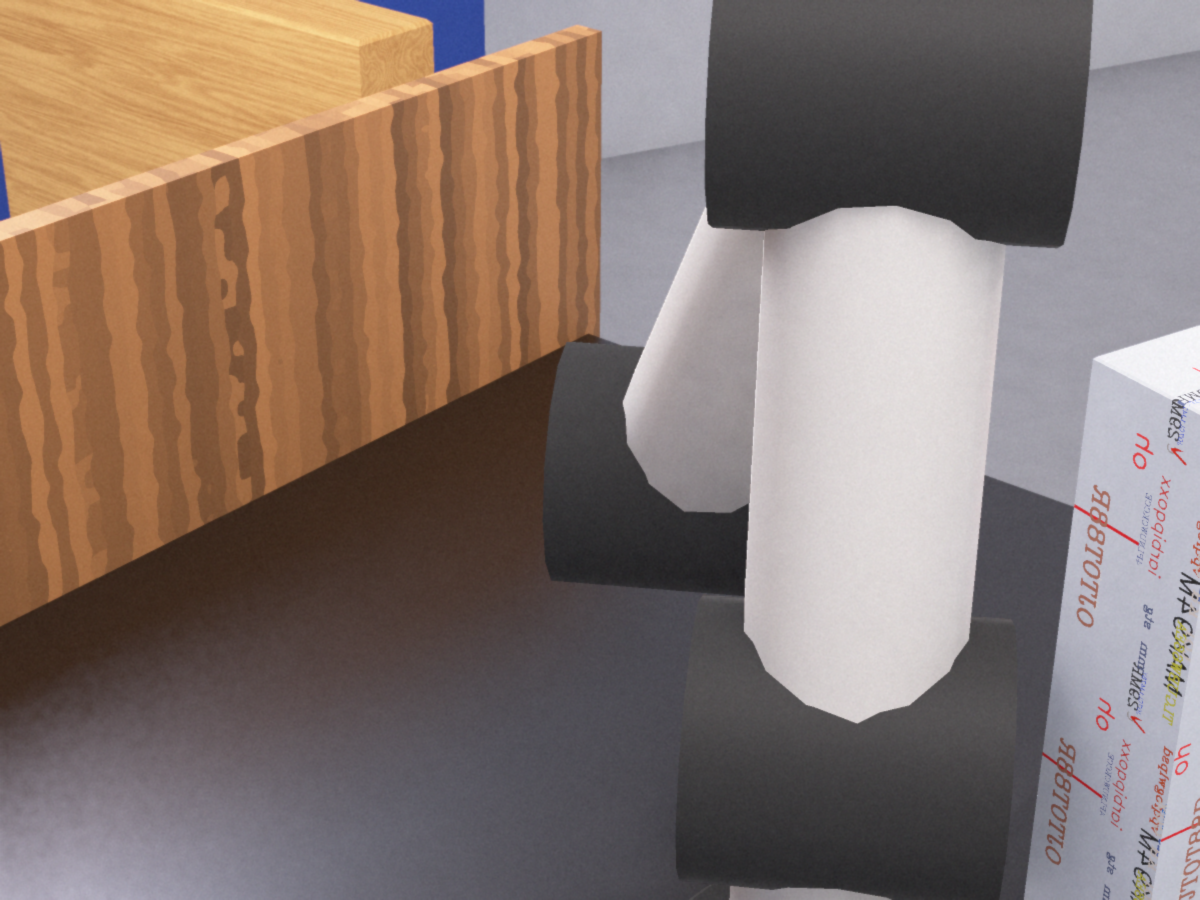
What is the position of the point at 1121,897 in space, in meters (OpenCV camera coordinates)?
(0.177, 0.152, 0.719)

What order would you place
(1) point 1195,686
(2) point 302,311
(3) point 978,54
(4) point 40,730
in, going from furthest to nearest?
1. (2) point 302,311
2. (4) point 40,730
3. (1) point 1195,686
4. (3) point 978,54

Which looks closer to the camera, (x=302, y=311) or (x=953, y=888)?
(x=953, y=888)

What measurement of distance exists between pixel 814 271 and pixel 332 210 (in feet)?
1.805

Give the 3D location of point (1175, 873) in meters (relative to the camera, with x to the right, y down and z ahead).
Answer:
(0.193, 0.142, 0.707)

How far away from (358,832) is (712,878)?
0.234 m

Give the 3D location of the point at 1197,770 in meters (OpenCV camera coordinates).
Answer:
(0.195, 0.104, 0.689)

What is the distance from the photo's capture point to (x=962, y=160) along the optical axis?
2.044 feet

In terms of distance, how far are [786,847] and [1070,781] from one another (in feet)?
0.335

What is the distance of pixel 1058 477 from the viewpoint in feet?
9.149

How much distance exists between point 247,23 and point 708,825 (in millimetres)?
1449

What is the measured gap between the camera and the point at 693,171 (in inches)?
149.24

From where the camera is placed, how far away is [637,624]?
1070 millimetres

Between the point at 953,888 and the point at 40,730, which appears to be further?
the point at 40,730

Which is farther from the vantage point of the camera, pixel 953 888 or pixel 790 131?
pixel 953 888

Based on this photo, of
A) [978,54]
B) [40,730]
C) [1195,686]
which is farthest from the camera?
[40,730]

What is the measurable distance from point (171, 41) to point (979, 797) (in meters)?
1.587

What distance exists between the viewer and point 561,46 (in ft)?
4.157

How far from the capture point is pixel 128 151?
2.203 m

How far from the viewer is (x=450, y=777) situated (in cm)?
95.6

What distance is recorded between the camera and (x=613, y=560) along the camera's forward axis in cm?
85.3

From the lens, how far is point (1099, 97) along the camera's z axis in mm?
4169

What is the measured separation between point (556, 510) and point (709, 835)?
176 mm
